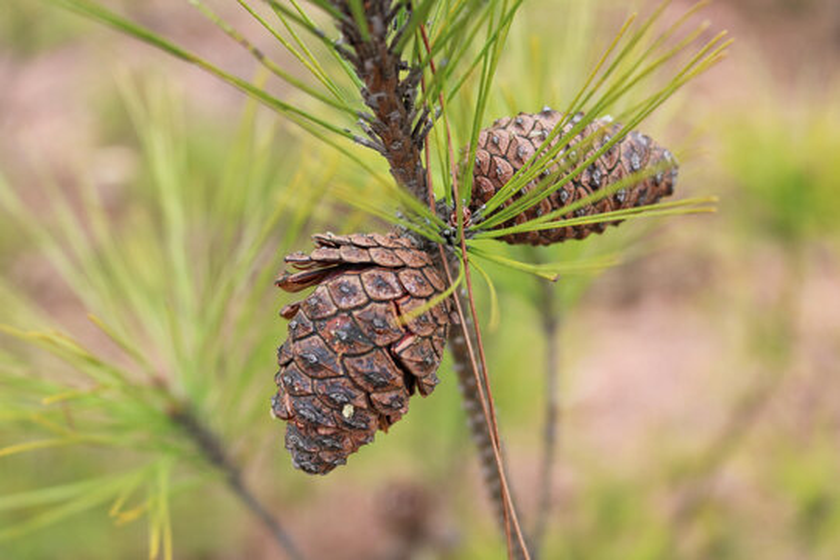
Quick one: depth of the small pine cone @ (x=357, y=343) in centimeters? 19.0 centimetres.
Quick one: depth of point (x=325, y=322) in centimeters? 19.0 centimetres.
Quick one: depth of point (x=316, y=360) in centimeters? 19.0 centimetres.
Quick one: depth of point (x=321, y=333) in centimeters? 19.0 centimetres.
Quick one: depth of point (x=511, y=153) in centimeters? 20.7 centimetres.
Judging from the image, how far is the small pine cone @ (x=357, y=343) from point (x=325, y=322) in centimeters? 0.8 centimetres.
Straight-line distance, point (x=316, y=360) to point (x=321, y=333) in centimeters? 0.6 centimetres.
